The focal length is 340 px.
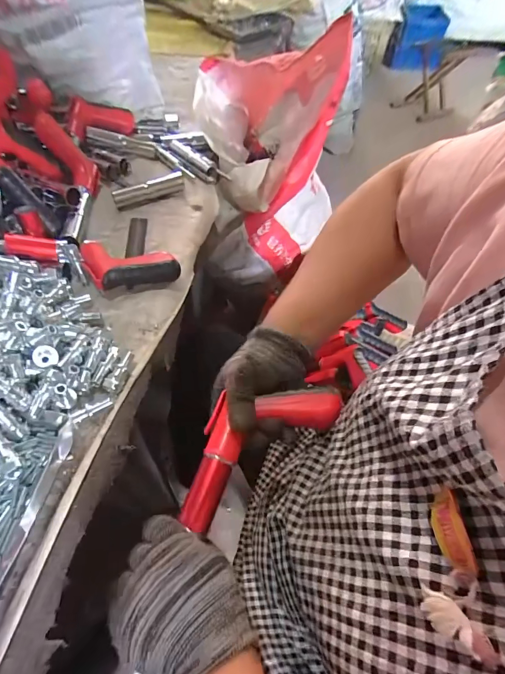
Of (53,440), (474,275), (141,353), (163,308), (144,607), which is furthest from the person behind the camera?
(163,308)

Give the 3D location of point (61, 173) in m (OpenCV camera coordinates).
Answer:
(-0.352, -0.280, 0.645)

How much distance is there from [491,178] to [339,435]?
0.203m

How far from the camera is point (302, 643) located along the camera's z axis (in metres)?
0.300

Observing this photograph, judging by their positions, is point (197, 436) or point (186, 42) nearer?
point (197, 436)

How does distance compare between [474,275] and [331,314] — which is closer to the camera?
[474,275]

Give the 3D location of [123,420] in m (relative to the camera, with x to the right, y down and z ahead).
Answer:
(-0.144, 0.098, 0.354)

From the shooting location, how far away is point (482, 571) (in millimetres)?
150

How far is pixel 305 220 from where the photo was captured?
32.78 inches

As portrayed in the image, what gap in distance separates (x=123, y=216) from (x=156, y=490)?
688 mm

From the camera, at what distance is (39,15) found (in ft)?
2.052

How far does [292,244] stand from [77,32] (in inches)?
20.99

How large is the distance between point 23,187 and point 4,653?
0.563 metres

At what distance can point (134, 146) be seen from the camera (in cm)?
73.2

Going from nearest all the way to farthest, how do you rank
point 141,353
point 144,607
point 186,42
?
point 144,607
point 141,353
point 186,42

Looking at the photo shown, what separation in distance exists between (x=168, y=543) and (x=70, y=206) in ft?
1.752

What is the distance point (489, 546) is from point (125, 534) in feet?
2.928

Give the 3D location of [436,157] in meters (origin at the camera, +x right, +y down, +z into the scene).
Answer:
(0.152, -0.143, 0.334)

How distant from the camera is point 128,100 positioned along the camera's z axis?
29.81 inches

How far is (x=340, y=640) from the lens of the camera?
187 mm

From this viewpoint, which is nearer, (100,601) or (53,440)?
(53,440)

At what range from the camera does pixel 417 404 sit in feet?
0.669

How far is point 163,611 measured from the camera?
196 mm
